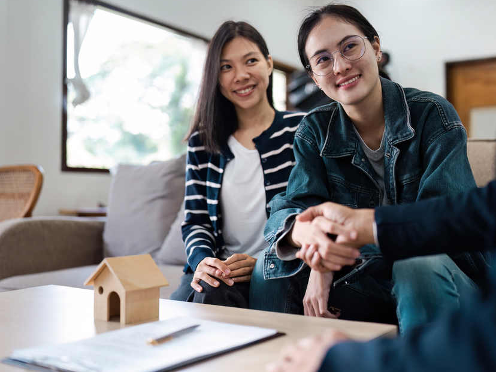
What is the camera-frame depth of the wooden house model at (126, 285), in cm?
86.6
